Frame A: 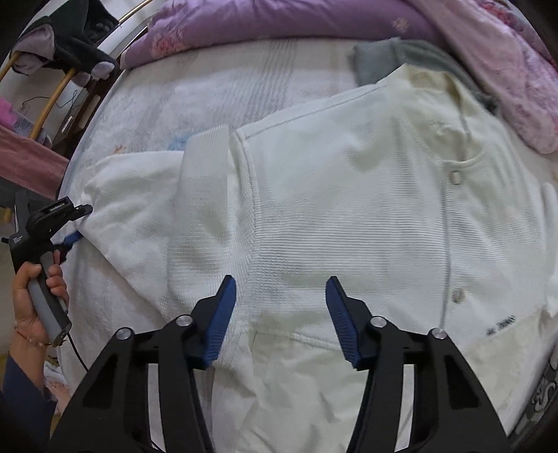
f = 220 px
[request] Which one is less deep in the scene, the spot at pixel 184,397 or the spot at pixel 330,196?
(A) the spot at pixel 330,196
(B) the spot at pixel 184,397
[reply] (B)
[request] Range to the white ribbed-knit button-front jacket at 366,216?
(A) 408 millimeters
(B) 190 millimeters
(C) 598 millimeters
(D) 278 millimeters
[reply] (B)
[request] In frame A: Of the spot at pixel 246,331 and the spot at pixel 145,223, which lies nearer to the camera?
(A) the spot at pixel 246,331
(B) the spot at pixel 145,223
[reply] (A)
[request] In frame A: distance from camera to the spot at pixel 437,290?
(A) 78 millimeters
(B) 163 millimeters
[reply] (B)
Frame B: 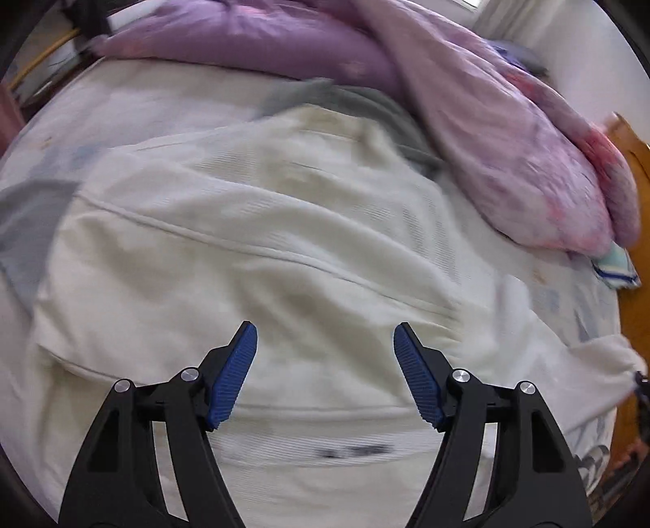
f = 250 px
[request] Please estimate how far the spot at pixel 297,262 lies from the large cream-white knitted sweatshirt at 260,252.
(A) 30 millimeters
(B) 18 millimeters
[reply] (A)
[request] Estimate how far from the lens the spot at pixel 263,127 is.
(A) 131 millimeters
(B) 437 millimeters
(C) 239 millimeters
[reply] (C)
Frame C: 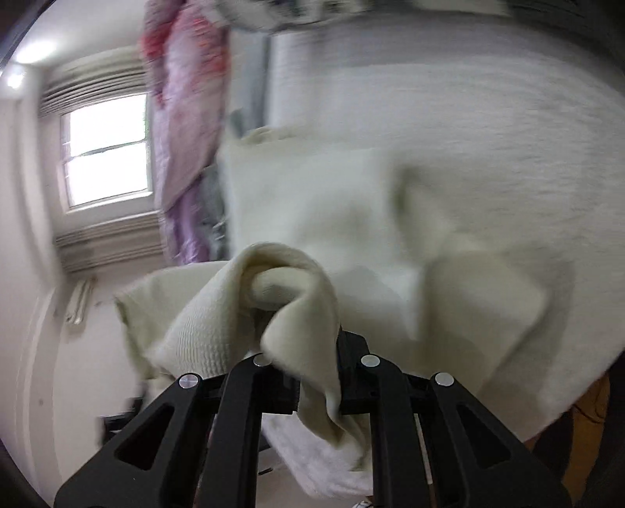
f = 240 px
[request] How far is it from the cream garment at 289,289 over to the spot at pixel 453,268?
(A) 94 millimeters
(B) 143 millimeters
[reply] (A)
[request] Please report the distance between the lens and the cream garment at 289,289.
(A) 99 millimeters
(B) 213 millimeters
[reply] (A)
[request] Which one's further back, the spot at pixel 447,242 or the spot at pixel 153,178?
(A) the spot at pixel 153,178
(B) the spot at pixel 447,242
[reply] (A)
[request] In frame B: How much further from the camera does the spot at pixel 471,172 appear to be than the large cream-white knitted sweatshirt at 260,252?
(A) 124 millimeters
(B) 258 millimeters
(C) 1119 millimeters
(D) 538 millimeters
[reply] (A)
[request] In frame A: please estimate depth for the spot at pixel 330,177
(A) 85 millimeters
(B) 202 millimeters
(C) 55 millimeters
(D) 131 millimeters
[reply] (B)
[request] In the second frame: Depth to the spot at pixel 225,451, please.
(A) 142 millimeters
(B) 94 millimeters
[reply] (A)
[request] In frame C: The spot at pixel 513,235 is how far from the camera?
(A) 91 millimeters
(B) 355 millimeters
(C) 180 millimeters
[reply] (A)
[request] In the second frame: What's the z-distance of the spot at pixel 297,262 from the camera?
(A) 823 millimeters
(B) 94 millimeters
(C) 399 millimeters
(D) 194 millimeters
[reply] (D)
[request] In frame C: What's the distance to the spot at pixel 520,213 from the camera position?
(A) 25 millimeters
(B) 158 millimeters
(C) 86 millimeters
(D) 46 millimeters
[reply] (C)
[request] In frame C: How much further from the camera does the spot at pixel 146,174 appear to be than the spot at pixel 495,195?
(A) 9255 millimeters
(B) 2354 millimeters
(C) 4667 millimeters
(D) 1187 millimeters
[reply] (B)
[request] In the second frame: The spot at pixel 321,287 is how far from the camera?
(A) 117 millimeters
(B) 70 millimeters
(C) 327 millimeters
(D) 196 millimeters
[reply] (D)
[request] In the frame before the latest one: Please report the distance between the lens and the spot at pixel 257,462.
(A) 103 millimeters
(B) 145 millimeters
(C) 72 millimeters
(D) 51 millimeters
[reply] (B)
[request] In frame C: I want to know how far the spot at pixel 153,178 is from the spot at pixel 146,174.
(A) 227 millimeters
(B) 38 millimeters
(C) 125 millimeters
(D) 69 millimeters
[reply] (C)
